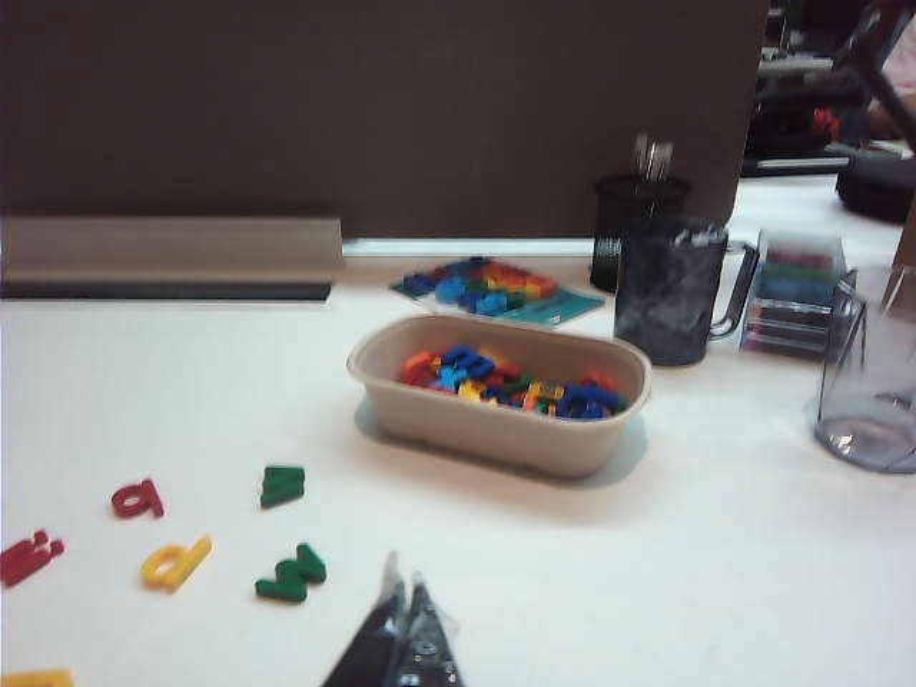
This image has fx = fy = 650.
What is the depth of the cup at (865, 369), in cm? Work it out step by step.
Physical span ≈ 12.0 cm
Edge pixels: (865, 269), (865, 467)
Span in the image = 467 − 269 = 198 px
Depth = focal length × physical span / span in the image = 650 × 12.0 / 198 = 39.4 cm
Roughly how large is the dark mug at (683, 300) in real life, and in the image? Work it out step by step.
Physical span ≈ 11.5 cm
Edge pixels: (677, 363), (693, 218)
Span in the image = √((693 − 677)² + (363 − 218)²) = 146 px
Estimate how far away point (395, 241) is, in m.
0.735
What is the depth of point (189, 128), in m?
0.671
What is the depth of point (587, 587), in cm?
30.8
